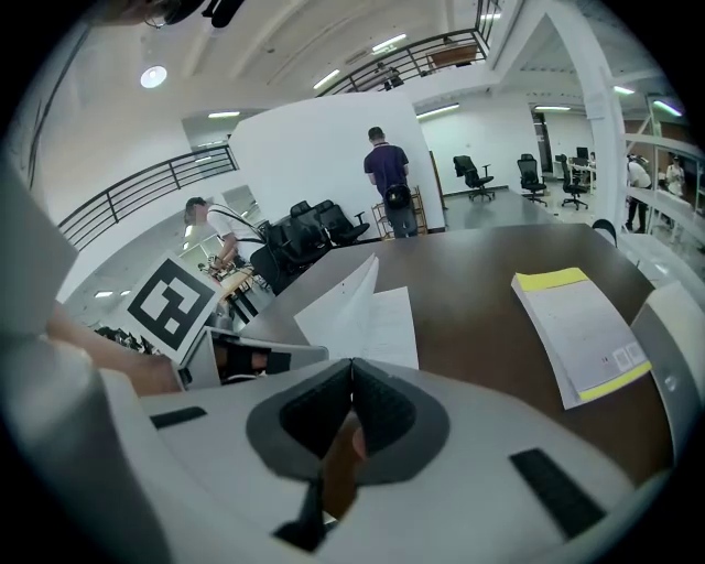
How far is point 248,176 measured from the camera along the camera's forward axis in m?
3.25

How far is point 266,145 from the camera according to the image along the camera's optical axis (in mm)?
2641

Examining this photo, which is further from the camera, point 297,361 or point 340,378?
point 297,361

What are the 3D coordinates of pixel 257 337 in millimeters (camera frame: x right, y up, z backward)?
(-300, -179, -474)

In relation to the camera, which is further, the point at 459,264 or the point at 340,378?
the point at 459,264

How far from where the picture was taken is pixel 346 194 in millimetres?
2647

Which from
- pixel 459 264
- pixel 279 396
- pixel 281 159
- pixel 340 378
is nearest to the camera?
pixel 279 396

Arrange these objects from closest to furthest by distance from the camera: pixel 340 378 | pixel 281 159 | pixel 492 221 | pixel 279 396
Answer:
pixel 279 396 → pixel 340 378 → pixel 492 221 → pixel 281 159

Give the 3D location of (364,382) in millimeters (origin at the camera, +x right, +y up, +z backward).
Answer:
(7, -59, -89)

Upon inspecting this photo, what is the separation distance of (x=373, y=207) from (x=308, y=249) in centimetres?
124.2

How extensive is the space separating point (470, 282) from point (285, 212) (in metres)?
3.83

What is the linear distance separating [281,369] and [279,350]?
0.70 inches

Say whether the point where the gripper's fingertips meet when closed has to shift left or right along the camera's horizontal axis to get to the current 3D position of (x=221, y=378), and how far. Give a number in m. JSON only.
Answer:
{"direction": "left", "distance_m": 0.100}

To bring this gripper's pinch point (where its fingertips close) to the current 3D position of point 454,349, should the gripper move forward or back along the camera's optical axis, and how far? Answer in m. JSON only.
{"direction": "forward", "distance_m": 0.127}

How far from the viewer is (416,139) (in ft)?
5.89

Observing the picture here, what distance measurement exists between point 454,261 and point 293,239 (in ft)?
8.51

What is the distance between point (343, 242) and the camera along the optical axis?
265.3cm

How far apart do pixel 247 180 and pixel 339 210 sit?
268.8 centimetres

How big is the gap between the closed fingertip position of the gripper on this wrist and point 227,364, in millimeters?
97

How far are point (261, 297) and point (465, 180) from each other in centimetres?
533.7

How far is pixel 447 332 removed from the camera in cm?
26.6

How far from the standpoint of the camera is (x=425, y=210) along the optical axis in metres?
2.30

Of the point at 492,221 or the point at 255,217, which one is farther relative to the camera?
the point at 255,217

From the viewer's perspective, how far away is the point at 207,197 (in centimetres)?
286.0

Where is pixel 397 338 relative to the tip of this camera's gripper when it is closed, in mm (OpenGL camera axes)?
(92, -54, -190)

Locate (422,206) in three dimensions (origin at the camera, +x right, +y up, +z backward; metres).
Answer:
(1.028, 1.089, -2.196)

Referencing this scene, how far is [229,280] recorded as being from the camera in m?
1.54
